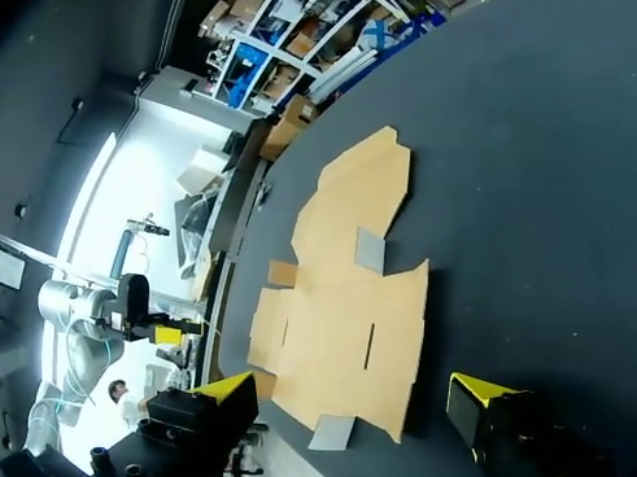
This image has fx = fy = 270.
Between pixel <244, 446> and pixel <183, 323>, which is nearer the lens? Format: JSON -> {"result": "pixel <183, 323>"}
depth of pixel <209, 245>
In cm, please. Format: JSON -> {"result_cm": 193.9}
I'm checking: pixel <123, 323> further than 80 cm from the camera? Format: JSON -> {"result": false}
Pixel <273, 298> and pixel <358, 243>: which one is nearer to the camera? Format: JSON -> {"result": "pixel <358, 243>"}
How far are pixel <244, 446> and pixel <123, 323> from each other? In cm, please. Format: JSON -> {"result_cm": 263.7}
For this image, determine the depth of pixel <391, 123>. In cm, please. Format: JSON -> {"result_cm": 36.0}
What's the distance between pixel <183, 323> and pixel <358, 243>? In cm, please. Format: JSON -> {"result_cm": 35.7}
